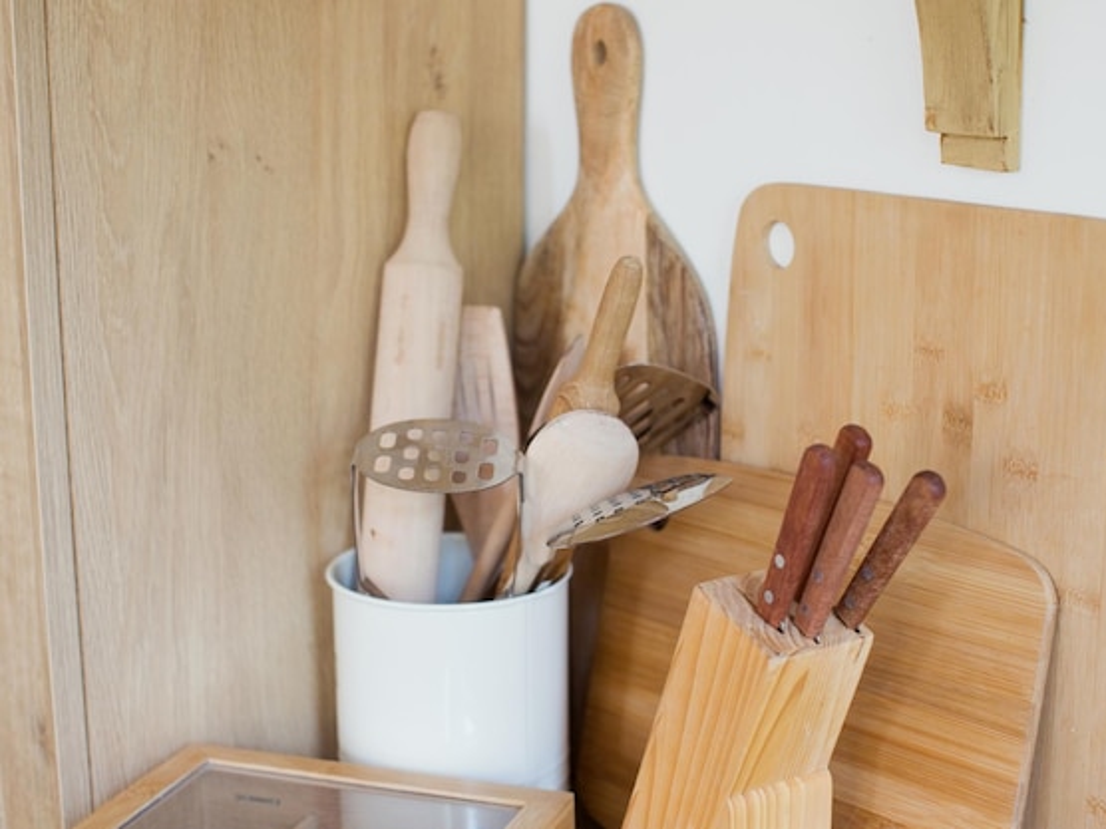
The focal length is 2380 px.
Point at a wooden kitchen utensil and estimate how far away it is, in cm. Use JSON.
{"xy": [414, 360], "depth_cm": 131.4}
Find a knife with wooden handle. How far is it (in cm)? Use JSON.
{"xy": [798, 533], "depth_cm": 110.0}
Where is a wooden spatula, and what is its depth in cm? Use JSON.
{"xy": [504, 420], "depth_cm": 136.2}
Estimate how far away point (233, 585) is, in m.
1.294
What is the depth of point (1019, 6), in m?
1.164
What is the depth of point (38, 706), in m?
1.215
